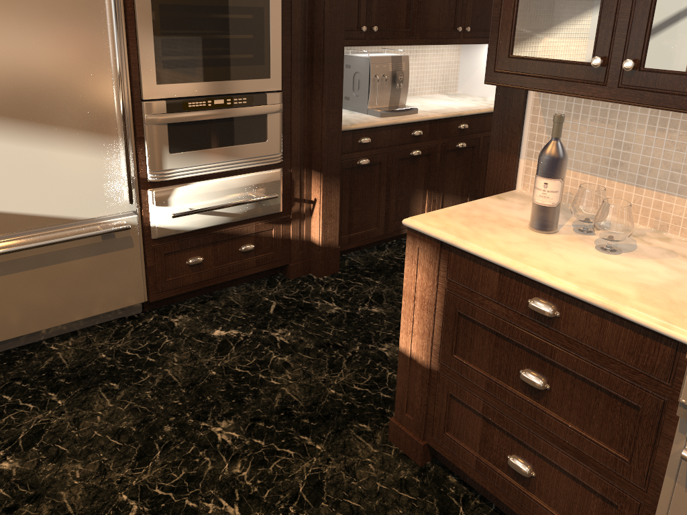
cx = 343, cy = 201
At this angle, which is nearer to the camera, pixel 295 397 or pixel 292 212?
pixel 295 397

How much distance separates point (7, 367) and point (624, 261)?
2554 millimetres

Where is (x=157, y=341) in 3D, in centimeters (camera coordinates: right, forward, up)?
(-91, 288, -68)

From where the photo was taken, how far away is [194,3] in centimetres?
278

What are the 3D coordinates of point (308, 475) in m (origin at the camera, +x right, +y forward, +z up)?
(-0.12, 2.09, -0.97)

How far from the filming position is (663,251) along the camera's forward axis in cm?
177

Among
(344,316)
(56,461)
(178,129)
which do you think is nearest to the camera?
(56,461)

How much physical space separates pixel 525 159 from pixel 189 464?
169cm

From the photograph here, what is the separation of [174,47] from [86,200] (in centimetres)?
81

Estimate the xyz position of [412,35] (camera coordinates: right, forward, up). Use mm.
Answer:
(469, 4040, 1135)

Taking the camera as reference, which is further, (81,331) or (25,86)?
(81,331)

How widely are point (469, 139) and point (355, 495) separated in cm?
283

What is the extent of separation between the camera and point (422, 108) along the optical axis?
420 cm

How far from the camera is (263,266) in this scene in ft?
11.3

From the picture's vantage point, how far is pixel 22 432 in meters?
2.25

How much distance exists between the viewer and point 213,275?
3249 mm

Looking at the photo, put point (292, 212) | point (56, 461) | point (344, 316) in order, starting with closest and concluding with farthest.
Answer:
1. point (56, 461)
2. point (344, 316)
3. point (292, 212)

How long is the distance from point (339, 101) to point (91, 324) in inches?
69.3

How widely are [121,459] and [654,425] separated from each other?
1.75 m

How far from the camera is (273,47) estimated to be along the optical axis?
310 centimetres

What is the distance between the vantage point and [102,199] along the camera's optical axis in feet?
9.05

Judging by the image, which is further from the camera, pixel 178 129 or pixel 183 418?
pixel 178 129

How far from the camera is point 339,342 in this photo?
2.93m
